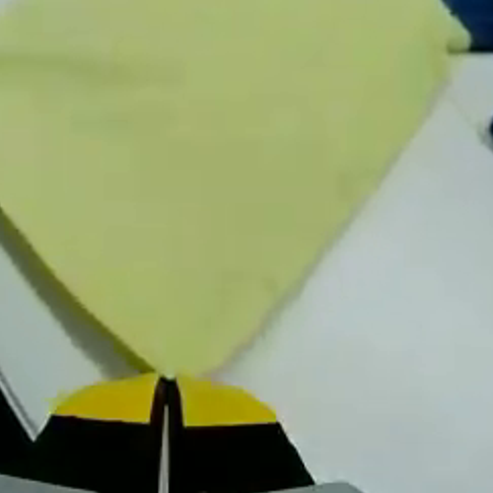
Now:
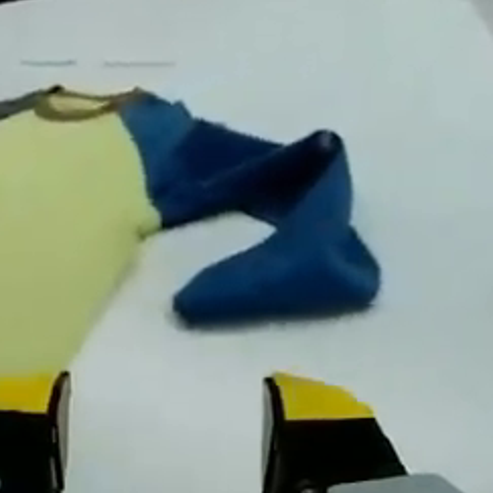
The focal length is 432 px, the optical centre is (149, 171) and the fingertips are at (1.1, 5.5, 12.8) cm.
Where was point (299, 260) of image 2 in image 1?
out of view
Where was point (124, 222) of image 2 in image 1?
[428, 33]
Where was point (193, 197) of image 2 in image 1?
out of view
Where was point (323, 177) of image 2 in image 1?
out of view
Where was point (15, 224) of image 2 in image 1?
[291, 11]
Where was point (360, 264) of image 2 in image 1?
out of view
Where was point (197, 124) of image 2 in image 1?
out of view
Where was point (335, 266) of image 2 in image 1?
out of view
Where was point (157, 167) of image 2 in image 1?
out of view
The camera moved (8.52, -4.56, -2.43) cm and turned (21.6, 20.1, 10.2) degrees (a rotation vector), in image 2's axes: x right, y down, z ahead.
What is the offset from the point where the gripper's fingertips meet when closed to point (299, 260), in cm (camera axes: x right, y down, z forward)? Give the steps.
Same point in image 1: out of view, so can't triangulate
Depth by eye ≈ 21.6 cm
Right of the camera ≈ 7.9 cm
Down from the camera ≈ 4.7 cm
From the fingertips = (right, down, depth) - fingertips = (7.9, 4.7, 21.6) - (1.1, 5.5, 12.8) = (6.8, -0.8, 8.8) cm
Between the fingers? no
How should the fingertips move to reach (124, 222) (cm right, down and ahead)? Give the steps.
Same point in image 1: (428, 33)
Lens distortion: too large to triangulate
Depth by eye ≈ 28.2 cm
Right of the camera = (x - centre x) · depth / focal length = (124 - 149) · 28.2 / 432 = -1.6 cm
Down from the camera = (y - centre y) · depth / focal length = (222 - 171) · 28.2 / 432 = 3.3 cm
From the fingertips = (right, down, depth) - fingertips = (-1.6, 3.3, 28.2) - (1.1, 5.5, 12.8) = (-2.7, -2.2, 15.4) cm
Between the fingers? no
